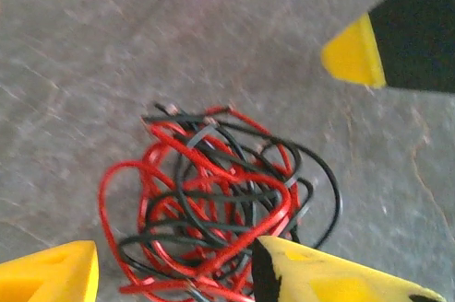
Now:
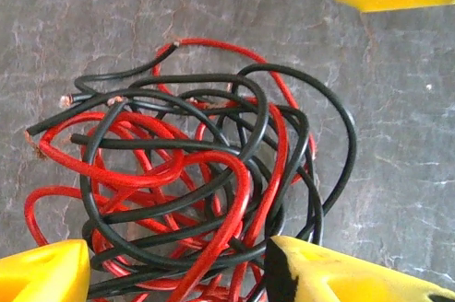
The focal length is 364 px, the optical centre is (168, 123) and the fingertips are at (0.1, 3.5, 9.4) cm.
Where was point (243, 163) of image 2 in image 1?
[285, 186]
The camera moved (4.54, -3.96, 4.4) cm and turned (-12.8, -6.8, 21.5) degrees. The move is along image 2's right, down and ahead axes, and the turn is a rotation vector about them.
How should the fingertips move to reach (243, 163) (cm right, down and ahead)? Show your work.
In image 1: (285, 186)
Lens distortion: small
With the camera's turn undone = (285, 186) rotated by (12.8, 6.8, -21.5) degrees = (334, 49)
Parallax in y = 49 − 163 = -114 px
Pixels from centre = 49 − 123 = -74 px
Depth = (focal length × move down − pixels from centre × move ahead) / parallax = (364 × (-3.96) − (-74) × 4.4) / (-114) = (-1441.44 − (-325.6)) / (-114) = -1115.84 / (-114) = 9.8 cm
Right of the camera = (x − centre x) × depth / focal length = (243 − 168) × 9.8 / 364 = 2.0 cm
Down from the camera = (y − centre y) × depth / focal length = (163 − 123) × 9.8 / 364 = 1.1 cm
From the fingertips = (right, down, depth) − fingertips = (2.0, 1.1, 9.8) − (0.1, 3.5, 9.4) = (1.9, -2.4, 0.4) cm
Would the fingertips close on that exact spot? no
